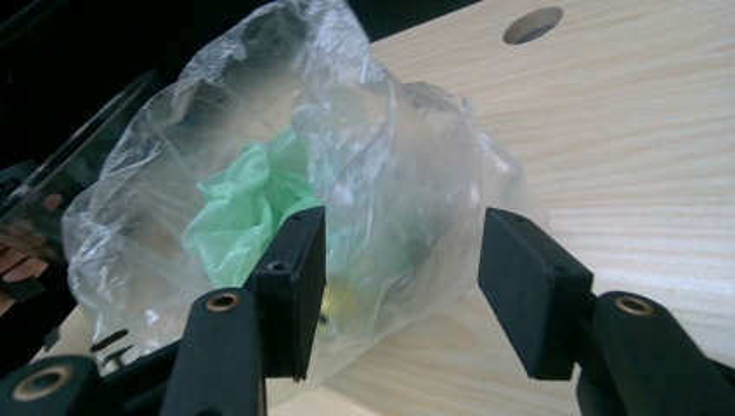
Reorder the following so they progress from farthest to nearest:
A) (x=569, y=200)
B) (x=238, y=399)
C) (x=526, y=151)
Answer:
(x=526, y=151) → (x=569, y=200) → (x=238, y=399)

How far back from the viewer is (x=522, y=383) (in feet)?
0.522

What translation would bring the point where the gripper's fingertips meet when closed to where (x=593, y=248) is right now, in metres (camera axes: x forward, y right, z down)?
(0.065, 0.099, 0.013)

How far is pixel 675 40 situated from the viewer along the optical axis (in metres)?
0.225

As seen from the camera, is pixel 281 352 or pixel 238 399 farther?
pixel 281 352

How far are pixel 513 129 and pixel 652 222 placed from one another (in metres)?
0.110

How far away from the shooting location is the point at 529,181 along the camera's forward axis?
0.731ft

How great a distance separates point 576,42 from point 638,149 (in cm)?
12.1

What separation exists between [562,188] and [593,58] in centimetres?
11.3

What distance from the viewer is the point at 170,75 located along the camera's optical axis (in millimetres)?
1147

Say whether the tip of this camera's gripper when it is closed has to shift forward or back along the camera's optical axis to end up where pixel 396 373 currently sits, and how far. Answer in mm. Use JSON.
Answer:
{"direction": "forward", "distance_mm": 82}

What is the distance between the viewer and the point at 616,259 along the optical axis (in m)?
0.169

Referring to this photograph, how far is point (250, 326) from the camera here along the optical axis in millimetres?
62

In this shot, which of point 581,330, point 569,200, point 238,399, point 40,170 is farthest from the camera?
point 40,170

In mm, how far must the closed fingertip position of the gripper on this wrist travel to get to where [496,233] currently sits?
29

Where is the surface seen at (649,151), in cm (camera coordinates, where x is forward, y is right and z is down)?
(19.2, 14.5, -2.9)

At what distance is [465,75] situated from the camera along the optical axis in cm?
33.2

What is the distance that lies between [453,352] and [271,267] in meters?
0.140

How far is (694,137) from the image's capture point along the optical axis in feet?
0.601

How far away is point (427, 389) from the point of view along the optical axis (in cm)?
18.1

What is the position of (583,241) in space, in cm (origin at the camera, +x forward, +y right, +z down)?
(18.3, 10.5, 1.7)

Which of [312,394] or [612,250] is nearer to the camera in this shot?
[612,250]

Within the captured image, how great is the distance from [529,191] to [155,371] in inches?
8.07

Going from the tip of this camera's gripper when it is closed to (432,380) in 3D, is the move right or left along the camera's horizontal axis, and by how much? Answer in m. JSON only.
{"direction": "right", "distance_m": 0.023}

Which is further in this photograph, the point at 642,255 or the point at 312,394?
the point at 312,394

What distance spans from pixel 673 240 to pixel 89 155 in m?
0.432

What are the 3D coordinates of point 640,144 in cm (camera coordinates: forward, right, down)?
(19.7, 14.4, -3.3)
